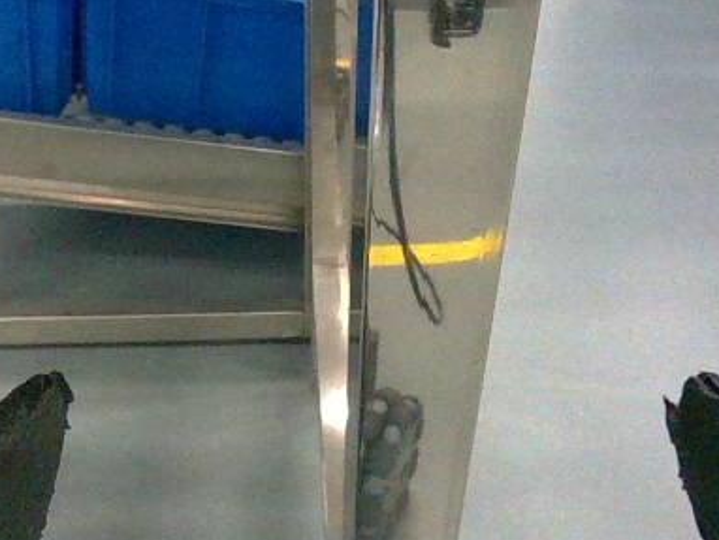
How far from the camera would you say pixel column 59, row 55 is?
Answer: Pixel column 59, row 55 sits about 808 millimeters away.
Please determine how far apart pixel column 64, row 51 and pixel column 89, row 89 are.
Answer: I get 49 millimeters.
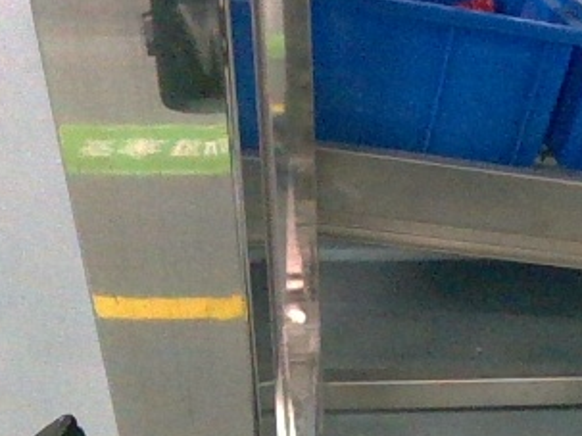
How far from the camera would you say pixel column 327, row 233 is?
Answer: Pixel column 327, row 233 sits about 860 millimeters away.
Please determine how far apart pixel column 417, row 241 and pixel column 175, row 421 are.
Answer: I get 688 millimeters.
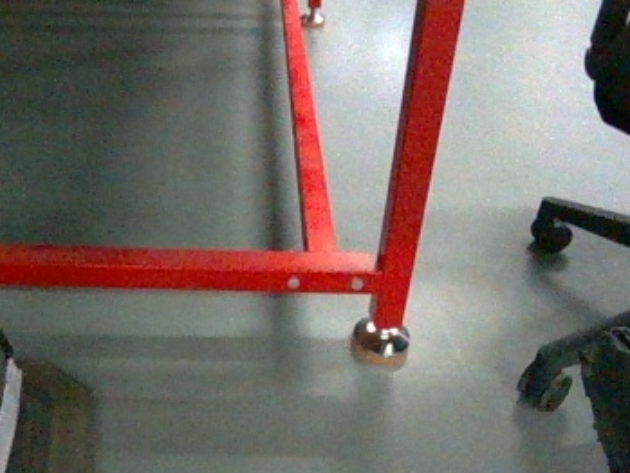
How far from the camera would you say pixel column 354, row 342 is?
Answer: Pixel column 354, row 342 sits about 1031 millimeters away.
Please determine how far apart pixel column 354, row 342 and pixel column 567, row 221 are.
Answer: I get 420 millimeters.
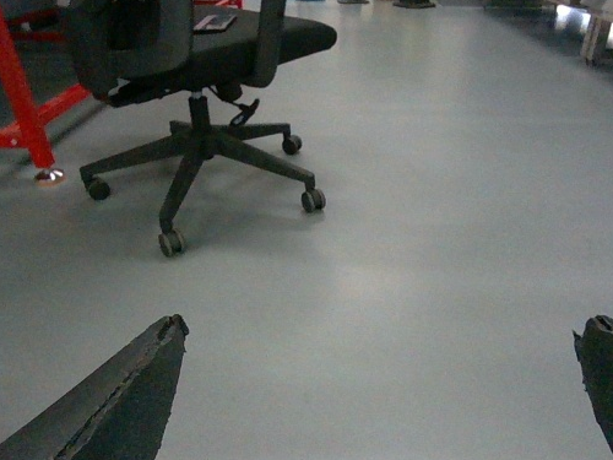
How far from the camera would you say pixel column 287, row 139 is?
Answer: Pixel column 287, row 139 sits about 1566 millimeters away.
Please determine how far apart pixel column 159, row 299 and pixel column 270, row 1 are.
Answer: I get 649 millimeters.
